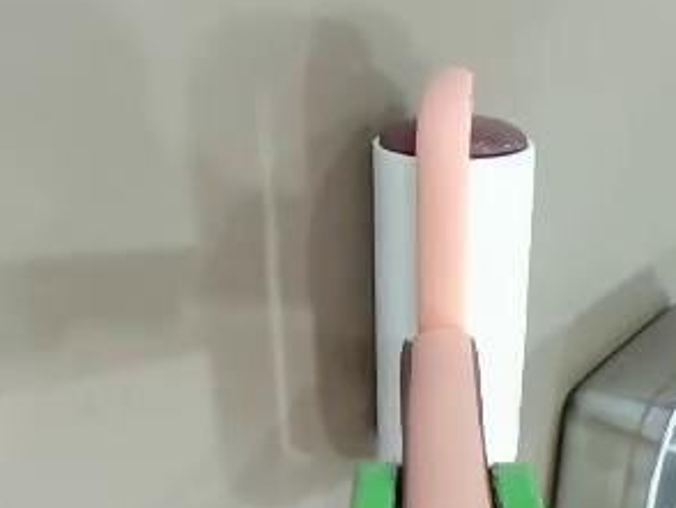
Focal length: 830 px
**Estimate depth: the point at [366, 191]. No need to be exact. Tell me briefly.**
Looks like 24 cm.

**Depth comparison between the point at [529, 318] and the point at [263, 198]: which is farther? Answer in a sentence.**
The farther one is the point at [529, 318].

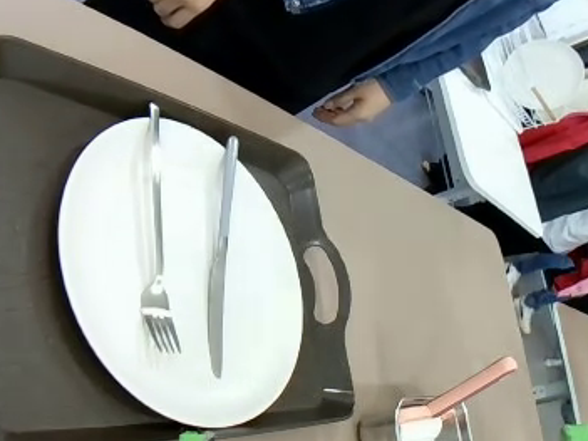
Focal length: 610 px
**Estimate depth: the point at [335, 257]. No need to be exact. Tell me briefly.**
Looks like 65 cm.

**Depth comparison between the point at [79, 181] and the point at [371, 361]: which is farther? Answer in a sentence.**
The farther one is the point at [371, 361].

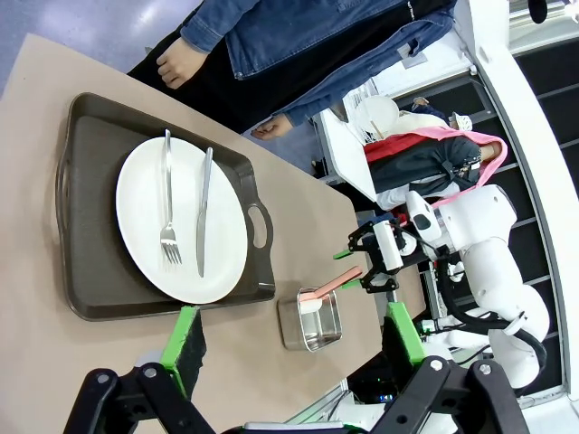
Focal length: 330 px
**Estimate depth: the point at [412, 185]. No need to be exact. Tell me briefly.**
Looks like 194 cm.

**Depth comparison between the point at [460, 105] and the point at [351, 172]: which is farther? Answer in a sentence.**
The farther one is the point at [460, 105].

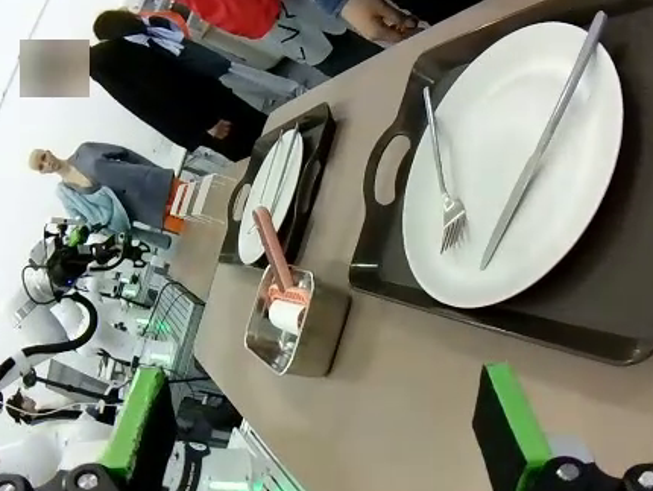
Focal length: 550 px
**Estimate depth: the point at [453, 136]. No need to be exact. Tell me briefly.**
Looks like 53 cm.

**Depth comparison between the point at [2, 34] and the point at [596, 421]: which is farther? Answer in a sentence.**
The farther one is the point at [2, 34].

